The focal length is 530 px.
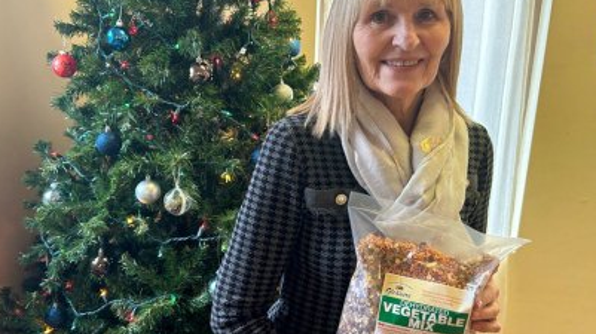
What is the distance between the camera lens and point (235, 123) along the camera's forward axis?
1392 millimetres

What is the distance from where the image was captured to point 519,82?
2179 millimetres

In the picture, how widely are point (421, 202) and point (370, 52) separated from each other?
9.6 inches

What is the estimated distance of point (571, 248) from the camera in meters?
2.34

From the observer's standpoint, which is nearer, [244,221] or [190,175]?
[244,221]

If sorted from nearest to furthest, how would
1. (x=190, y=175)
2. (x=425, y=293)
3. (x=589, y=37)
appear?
(x=425, y=293)
(x=190, y=175)
(x=589, y=37)

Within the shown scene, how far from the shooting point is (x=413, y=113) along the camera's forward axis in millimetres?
952

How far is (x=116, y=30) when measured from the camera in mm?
1296

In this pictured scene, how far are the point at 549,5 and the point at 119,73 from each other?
170cm

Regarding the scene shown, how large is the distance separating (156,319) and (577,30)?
1933mm

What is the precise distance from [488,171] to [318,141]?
0.37 m

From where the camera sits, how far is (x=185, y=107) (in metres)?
1.34

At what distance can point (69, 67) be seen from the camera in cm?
135

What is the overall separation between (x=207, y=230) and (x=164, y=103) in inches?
13.9

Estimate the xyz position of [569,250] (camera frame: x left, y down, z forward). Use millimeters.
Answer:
(-1156, 356, 2341)

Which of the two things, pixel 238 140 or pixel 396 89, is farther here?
pixel 238 140

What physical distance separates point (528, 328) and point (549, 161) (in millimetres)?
759

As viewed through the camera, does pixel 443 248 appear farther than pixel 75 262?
No

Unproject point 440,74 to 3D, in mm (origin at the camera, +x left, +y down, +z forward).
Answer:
(-248, -161, 947)

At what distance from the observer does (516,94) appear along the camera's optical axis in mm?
2185

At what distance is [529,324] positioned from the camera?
2413mm

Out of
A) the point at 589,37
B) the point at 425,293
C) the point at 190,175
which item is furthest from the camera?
the point at 589,37

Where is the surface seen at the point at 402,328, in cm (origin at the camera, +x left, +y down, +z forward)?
(-14, 22, 73)
